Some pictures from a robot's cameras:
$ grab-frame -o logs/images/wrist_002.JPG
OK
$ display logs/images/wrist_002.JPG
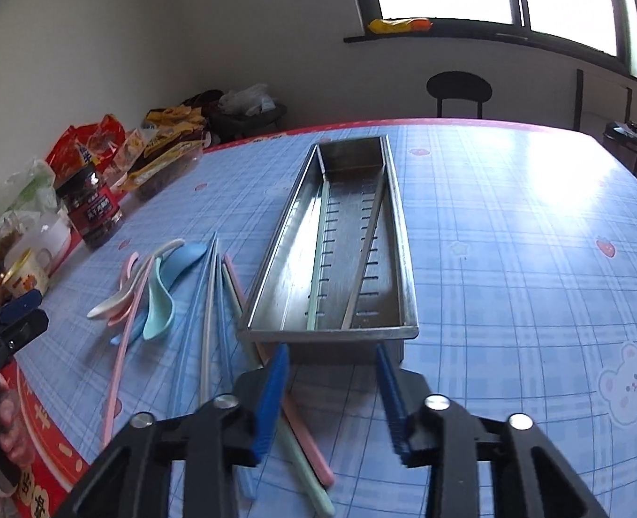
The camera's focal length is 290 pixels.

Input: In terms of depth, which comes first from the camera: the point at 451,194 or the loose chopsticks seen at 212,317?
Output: loose chopsticks seen at 212,317
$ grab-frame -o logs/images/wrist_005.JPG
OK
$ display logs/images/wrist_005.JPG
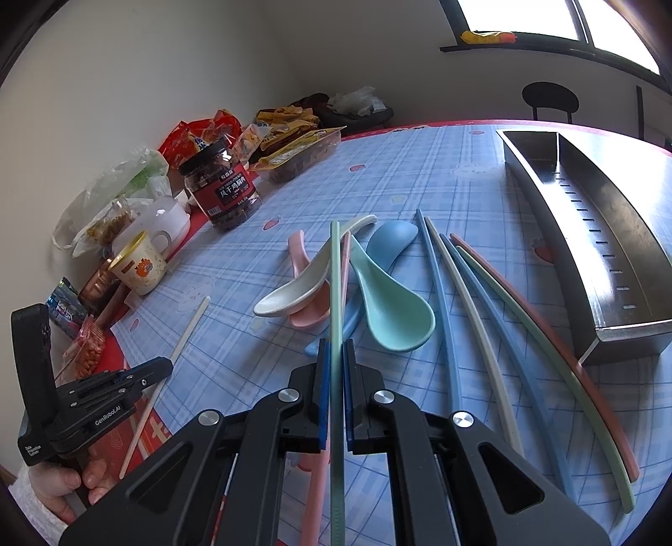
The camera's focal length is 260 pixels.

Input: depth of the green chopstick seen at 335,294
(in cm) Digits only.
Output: 14.3
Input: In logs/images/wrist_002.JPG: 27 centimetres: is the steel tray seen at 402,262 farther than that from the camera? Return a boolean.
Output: False
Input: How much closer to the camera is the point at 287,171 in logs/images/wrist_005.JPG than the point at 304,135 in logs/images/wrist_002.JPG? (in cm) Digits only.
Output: 9.0
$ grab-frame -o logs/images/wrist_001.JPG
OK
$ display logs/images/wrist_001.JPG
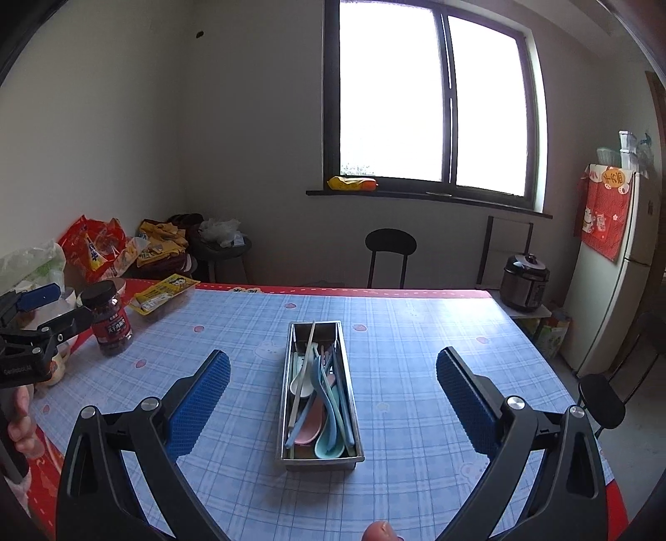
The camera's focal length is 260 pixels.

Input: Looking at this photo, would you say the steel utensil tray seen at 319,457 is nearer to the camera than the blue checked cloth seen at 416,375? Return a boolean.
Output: True
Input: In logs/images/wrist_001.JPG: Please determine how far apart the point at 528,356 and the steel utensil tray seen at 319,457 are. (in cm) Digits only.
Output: 44.9
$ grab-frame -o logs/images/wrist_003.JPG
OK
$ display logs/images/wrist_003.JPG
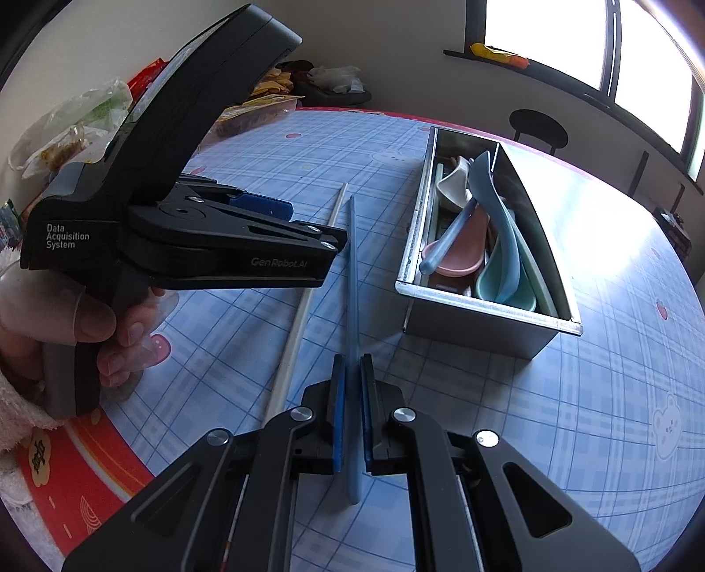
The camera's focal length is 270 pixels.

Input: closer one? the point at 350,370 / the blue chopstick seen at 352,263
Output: point at 350,370
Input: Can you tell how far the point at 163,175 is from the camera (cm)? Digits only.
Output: 6.2
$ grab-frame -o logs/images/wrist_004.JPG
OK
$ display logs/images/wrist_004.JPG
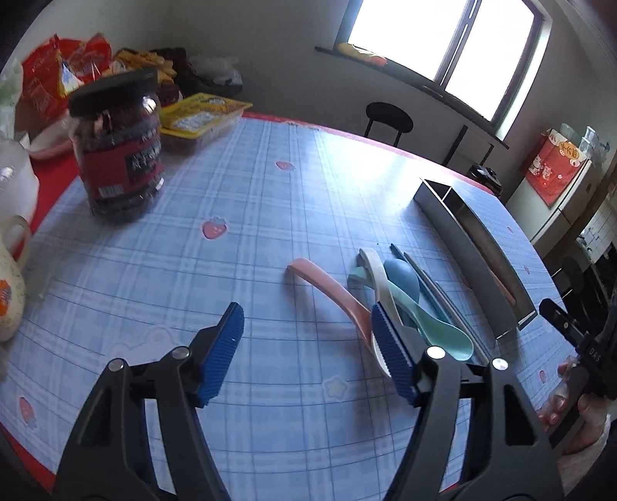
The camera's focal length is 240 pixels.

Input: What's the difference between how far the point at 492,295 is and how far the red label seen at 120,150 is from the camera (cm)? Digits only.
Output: 8.7
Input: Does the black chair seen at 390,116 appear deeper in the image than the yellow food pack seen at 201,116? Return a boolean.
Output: True
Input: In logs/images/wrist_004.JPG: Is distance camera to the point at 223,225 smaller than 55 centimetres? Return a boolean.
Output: True
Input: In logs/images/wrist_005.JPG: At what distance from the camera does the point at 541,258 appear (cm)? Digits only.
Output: 14.4
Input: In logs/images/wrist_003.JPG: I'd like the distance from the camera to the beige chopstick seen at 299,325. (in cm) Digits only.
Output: 15.0
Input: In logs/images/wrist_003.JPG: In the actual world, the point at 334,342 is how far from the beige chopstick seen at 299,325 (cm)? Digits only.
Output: 2.2
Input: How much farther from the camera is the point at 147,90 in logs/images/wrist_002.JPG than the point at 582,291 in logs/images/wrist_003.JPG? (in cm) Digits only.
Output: 75.5
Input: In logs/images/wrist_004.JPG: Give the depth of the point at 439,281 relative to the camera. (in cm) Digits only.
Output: 25.7
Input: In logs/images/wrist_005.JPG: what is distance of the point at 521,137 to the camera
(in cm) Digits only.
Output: 21.8
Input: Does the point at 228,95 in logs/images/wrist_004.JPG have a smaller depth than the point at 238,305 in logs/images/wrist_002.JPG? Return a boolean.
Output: False
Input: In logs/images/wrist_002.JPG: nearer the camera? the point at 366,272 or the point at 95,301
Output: point at 366,272
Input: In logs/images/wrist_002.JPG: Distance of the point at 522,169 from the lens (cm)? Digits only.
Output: 29.0
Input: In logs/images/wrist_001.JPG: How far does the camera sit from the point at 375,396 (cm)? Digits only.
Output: 35.8
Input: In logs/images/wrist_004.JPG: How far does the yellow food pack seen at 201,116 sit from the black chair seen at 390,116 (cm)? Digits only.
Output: 97.1
